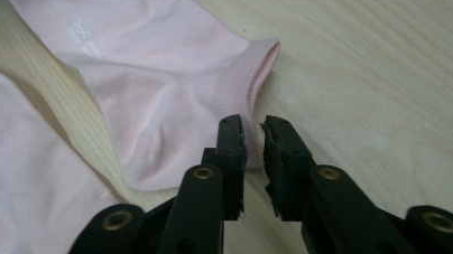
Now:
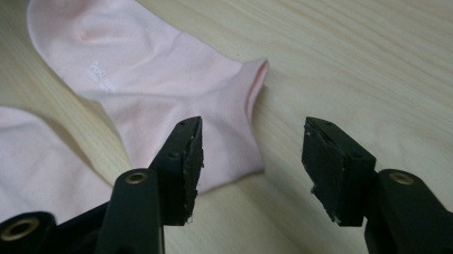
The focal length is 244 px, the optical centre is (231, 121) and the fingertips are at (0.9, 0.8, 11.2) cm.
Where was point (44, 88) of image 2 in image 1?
[17, 44]
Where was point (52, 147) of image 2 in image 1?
[22, 115]
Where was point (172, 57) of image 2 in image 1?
[168, 25]
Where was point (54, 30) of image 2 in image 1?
out of view
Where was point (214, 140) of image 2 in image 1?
[208, 127]
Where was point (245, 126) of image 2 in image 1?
[246, 116]
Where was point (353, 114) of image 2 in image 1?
[367, 115]
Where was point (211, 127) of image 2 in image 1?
[206, 112]
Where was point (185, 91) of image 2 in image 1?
[181, 67]
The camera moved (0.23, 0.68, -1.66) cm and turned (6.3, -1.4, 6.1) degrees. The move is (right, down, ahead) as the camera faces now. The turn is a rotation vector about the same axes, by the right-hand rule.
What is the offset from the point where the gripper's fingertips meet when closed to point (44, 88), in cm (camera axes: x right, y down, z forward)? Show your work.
In image 1: (17, 44)
Lens distortion: small
Corrected for the turn = (17, 44) rotated by (-6.3, 1.4, -6.1) degrees = (27, 95)
Parallax in x = 27 − 44 = -17 px
Pixels from centre = 27 − 231 = -204 px
Depth = (focal length × move right − pixels from centre × move ahead) / parallax = (244 × 0.23 − (-204) × (-1.66)) / (-17) = (56.12 − 338.64) / (-17) = -282.52 / (-17) = 16.6 cm
Right of the camera = (x − centre x) × depth / focal length = (44 − 231) × 16.6 / 244 = -12.7 cm
Down from the camera = (y − centre y) × depth / focal length = (88 − 121) × 16.6 / 244 = -2.2 cm
From the fingertips = (right, down, depth) − fingertips = (-12.7, -2.2, 16.6) − (0.9, 0.8, 11.2) = (-13.6, -3.0, 5.4) cm
Is that point where the fingertips would close? no
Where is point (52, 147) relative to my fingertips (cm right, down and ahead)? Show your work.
In image 1: (22, 115)
Lens distortion: small
Corrected for the turn = (22, 115) rotated by (-6.3, 1.4, -6.1) degrees = (32, 163)
Parallax in x = 32 − 52 = -20 px
Pixels from centre = 32 − 231 = -199 px
Depth = (focal length × move right − pixels from centre × move ahead) / parallax = (244 × 0.23 − (-199) × (-1.66)) / (-20) = (56.12 − 330.34) / (-20) = -274.22 / (-20) = 13.7 cm
Right of the camera ≈ -10.2 cm
Down from the camera ≈ 1.5 cm
From the fingertips = (right, down, depth) − fingertips = (-10.2, 1.5, 13.7) − (0.9, 0.8, 11.2) = (-11.1, 0.7, 2.5) cm
Is that point where the fingertips would close? no
